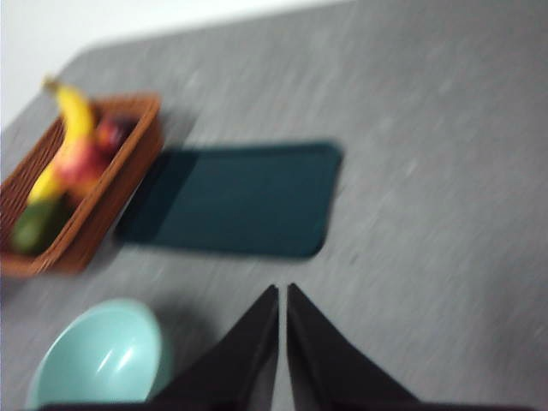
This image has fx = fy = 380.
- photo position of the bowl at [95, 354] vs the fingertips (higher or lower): lower
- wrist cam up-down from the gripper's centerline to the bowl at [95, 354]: 18.9 centimetres down
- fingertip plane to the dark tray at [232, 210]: 30.6 centimetres
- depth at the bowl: 36.1 centimetres
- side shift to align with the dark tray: 5.6 centimetres to the left
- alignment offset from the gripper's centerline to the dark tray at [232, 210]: 5.6 centimetres to the left / 9.4 centimetres down
